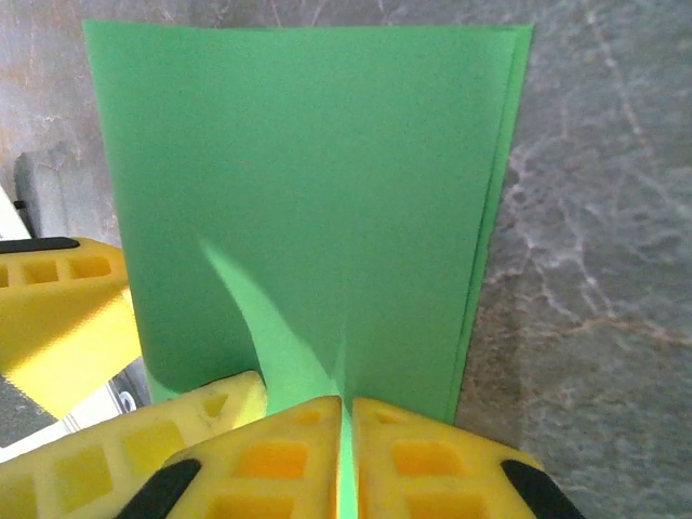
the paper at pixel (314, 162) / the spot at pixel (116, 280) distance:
3.1 inches.
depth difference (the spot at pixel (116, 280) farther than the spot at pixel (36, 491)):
1.9 inches.
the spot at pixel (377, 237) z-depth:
2.8 inches.
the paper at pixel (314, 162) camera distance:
2.9 inches.
